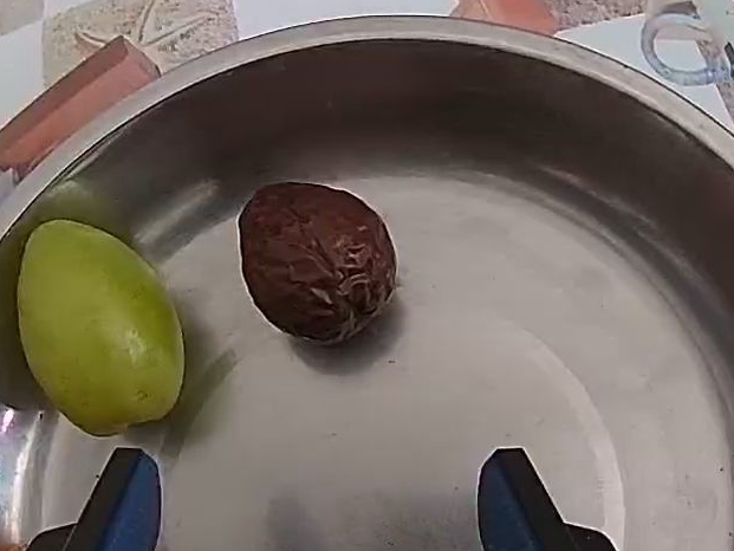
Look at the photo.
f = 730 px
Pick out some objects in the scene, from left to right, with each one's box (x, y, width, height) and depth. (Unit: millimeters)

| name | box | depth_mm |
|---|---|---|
| green fruit | [17, 220, 167, 216] | 153 |
| dark brown wrinkled fruit | [239, 182, 157, 162] | 157 |

